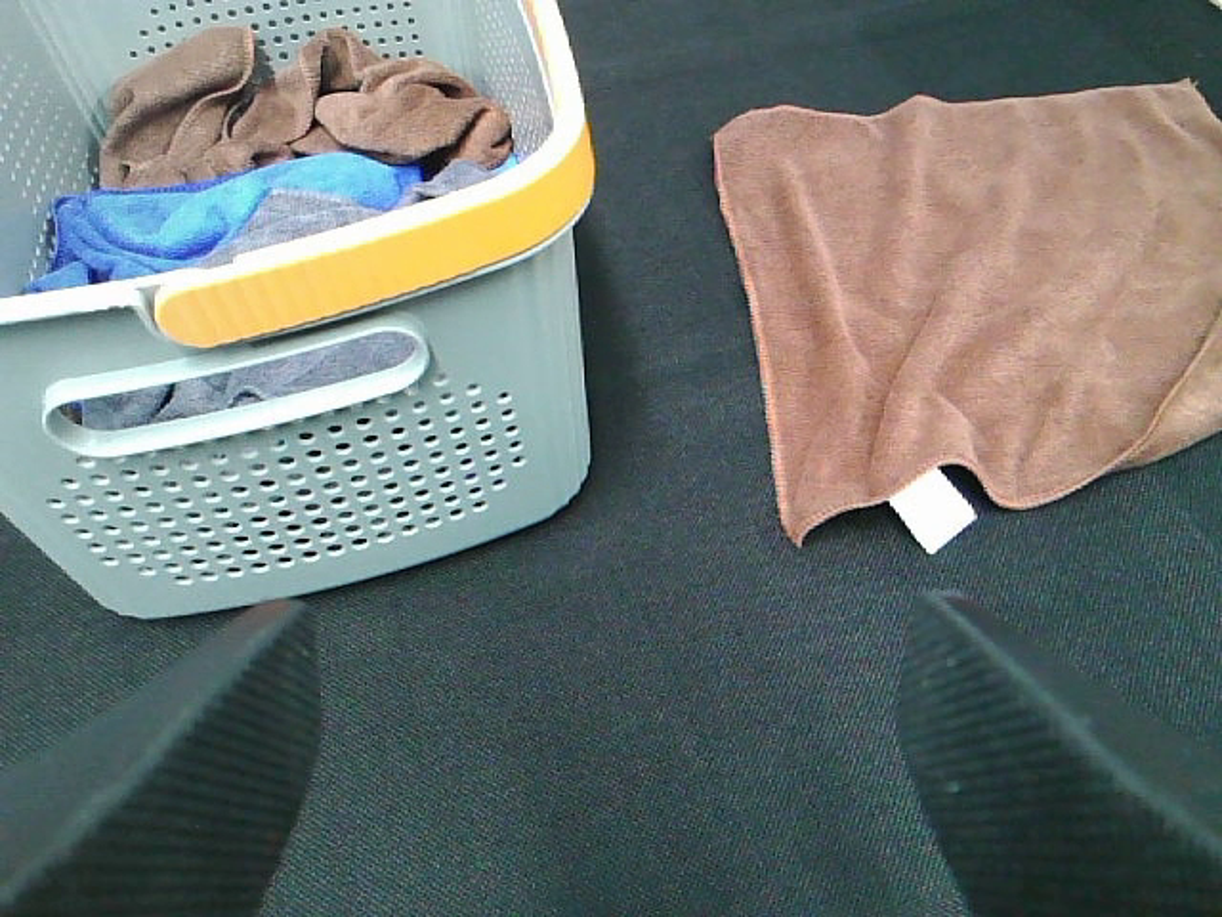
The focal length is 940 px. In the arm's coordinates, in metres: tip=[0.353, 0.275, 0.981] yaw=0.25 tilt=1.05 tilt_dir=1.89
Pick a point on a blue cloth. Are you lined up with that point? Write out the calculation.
Blue cloth: at (170, 218)
Spot straight below the gripper: below the image
Gap right in the image ≈ -0.238 m
Gap up in the image ≈ 0.329 m
Image right, in the arm's axes = (cos(yaw), sin(yaw)) = (cos(0.25), sin(0.25)) = (0.969, 0.247)
Image up, in the arm's axes = (-sin(yaw), cos(yaw)) = (-0.247, 0.969)
Move = gap right × image right + gap up × image up = -0.238 × (0.969, 0.247) + 0.329 × (-0.247, 0.969) = (-0.312, 0.260) m
Target = tip + move = (0.353, 0.275) + (-0.312, 0.260) = (0.041, 0.535) m
Distance to move = √((-0.312)² + 0.260²) = 0.406 m
Lined up (within 0.02 m)? 0.406 ≥ 0.02, so no
